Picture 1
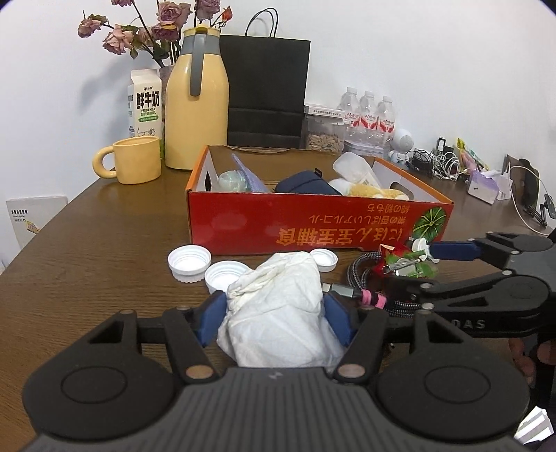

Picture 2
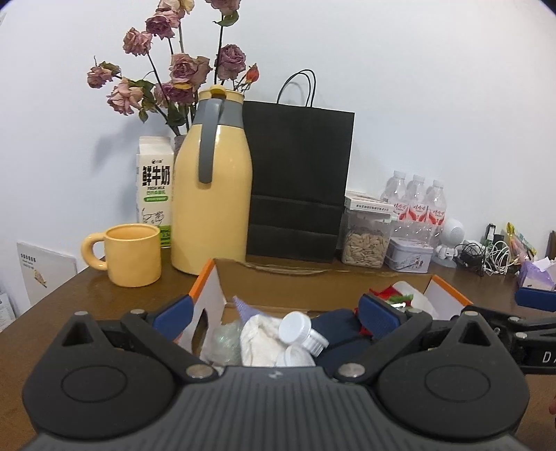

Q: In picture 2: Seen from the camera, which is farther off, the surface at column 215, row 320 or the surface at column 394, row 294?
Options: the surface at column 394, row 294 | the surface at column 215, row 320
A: the surface at column 215, row 320
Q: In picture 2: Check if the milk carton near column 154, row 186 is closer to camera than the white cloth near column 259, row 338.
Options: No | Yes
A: No
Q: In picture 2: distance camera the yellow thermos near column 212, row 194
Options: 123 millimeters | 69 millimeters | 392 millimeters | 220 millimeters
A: 392 millimeters
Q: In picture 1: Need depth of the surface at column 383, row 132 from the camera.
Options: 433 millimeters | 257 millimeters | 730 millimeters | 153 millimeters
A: 730 millimeters
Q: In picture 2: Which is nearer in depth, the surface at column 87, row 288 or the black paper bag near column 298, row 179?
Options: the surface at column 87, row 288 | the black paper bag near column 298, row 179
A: the surface at column 87, row 288
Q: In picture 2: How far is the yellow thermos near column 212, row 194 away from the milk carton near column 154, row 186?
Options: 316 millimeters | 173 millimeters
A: 173 millimeters
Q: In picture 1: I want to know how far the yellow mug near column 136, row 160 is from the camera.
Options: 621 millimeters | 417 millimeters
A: 417 millimeters
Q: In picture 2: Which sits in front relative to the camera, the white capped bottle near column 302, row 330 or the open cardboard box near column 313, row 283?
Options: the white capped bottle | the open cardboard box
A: the white capped bottle
